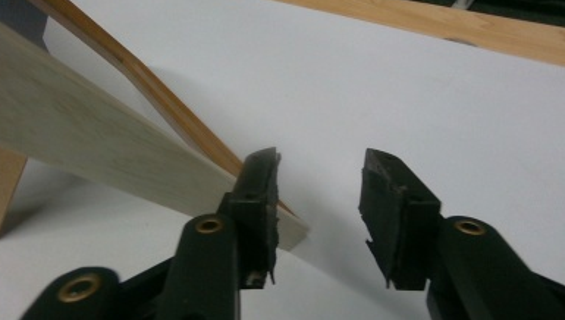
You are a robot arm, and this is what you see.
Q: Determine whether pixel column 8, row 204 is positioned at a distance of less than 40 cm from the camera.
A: Yep.
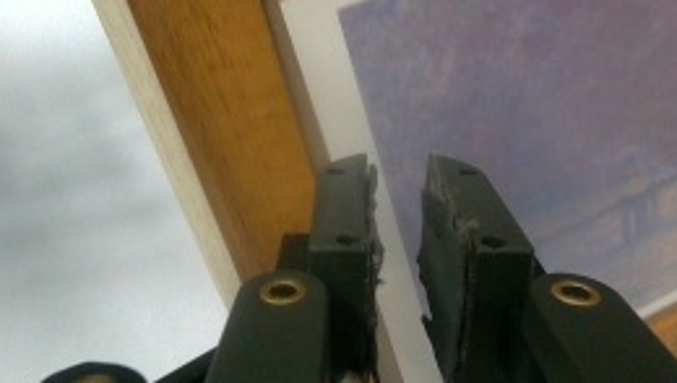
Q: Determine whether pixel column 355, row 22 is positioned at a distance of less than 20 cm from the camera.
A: Yep.
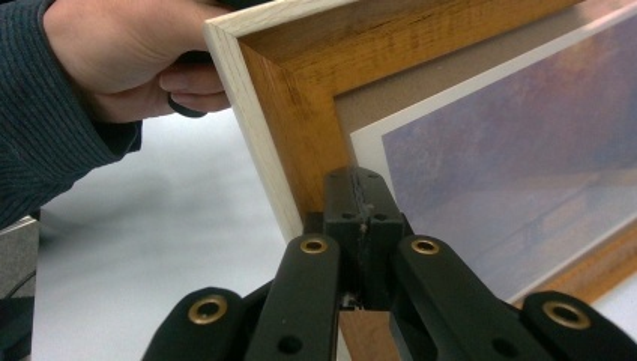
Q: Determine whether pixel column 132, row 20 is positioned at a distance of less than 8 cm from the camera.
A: Nope.
